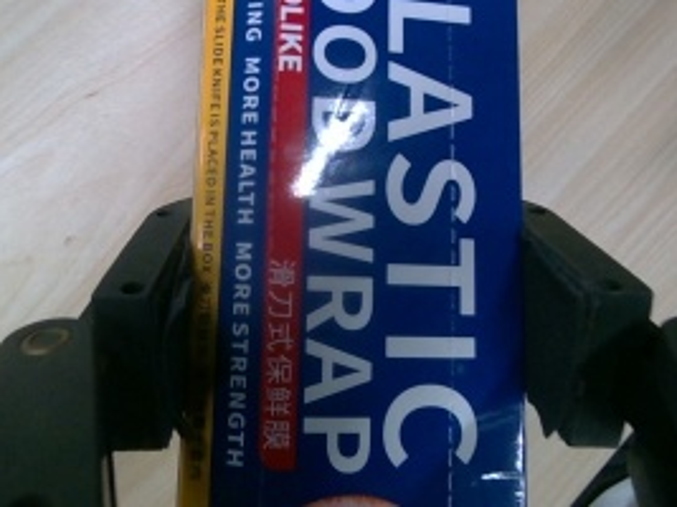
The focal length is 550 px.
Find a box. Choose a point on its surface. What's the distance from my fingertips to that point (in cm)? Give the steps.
Where the fingertips would meet: pixel (341, 234), depth ≈ 11.2 cm
Box: pixel (356, 401), depth ≈ 8.5 cm
Forward = object depth − fingertip depth = 8.5 − 11.2 = -2.7 cm
Right of the fingertips ≈ 0.0 cm
Down from the fingertips ≈ 2.4 cm
Straight-line distance = √(forward² + right² + down²) = √((-2.7)² + 0.0² + 2.4²) = 3.6 cm
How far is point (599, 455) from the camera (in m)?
0.243
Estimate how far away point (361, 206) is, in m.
0.090
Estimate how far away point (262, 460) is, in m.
0.082
